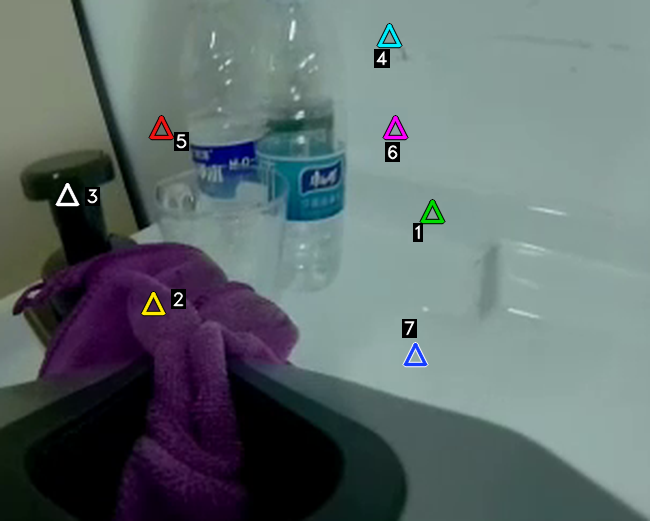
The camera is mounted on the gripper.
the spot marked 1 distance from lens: 33.9 cm.
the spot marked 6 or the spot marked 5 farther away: The spot marked 5.
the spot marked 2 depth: 9.0 cm.
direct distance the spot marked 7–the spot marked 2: 17.9 cm.
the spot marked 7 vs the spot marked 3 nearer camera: The spot marked 3.
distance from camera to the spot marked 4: 27.1 cm.
